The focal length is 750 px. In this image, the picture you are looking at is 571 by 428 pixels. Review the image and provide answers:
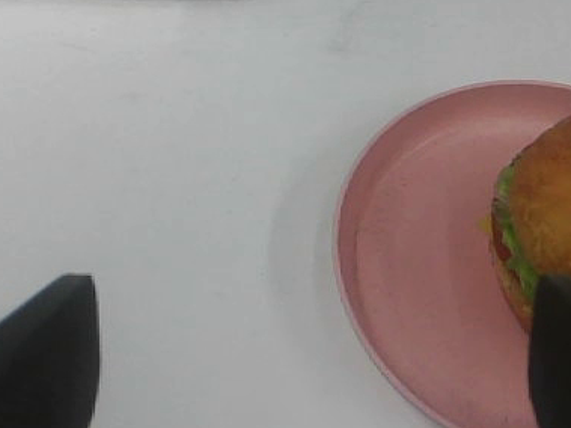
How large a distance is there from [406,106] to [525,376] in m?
0.180

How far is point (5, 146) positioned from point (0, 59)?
0.261 ft

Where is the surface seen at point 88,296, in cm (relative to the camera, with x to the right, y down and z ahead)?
(-2.9, 1.2, 11.6)

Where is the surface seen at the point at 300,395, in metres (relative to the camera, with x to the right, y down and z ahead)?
(0.007, 0.085, 0.369)

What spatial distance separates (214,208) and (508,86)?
0.184m

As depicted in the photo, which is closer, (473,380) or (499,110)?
(473,380)

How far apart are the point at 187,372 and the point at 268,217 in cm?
9.5

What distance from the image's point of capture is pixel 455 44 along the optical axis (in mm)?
490

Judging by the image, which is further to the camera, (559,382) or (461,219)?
(461,219)

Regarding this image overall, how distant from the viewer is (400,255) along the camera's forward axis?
15.77 inches

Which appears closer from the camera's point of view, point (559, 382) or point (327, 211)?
point (559, 382)

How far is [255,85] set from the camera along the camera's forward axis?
482 mm

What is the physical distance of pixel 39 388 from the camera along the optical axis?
0.098 m

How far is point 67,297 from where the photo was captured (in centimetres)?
10.7

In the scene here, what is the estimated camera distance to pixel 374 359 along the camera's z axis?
35.3cm

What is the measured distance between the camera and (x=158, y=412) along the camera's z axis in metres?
0.371

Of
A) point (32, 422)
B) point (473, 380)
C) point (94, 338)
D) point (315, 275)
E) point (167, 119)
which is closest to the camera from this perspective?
point (32, 422)

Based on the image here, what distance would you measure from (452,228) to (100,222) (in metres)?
0.197

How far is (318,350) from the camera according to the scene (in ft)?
1.248

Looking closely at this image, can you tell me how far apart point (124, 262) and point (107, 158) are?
75 mm

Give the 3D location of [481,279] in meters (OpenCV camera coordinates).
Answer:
(0.101, 0.033, 0.389)

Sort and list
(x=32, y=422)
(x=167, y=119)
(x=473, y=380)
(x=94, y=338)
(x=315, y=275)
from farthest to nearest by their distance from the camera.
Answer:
(x=167, y=119) → (x=315, y=275) → (x=473, y=380) → (x=94, y=338) → (x=32, y=422)

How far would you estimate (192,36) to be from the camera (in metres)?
0.512
